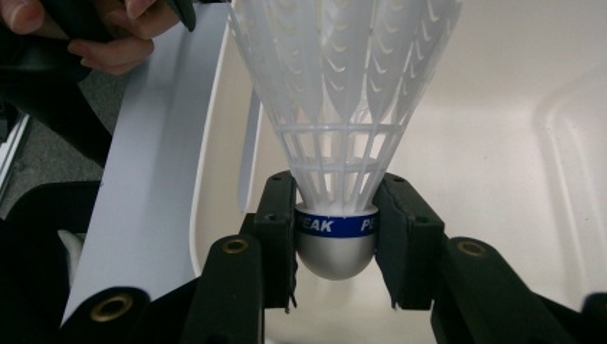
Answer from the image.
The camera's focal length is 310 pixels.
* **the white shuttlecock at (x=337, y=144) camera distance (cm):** 7.8
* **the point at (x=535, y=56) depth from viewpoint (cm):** 22.4
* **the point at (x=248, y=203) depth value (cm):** 16.1
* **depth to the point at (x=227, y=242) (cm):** 7.0
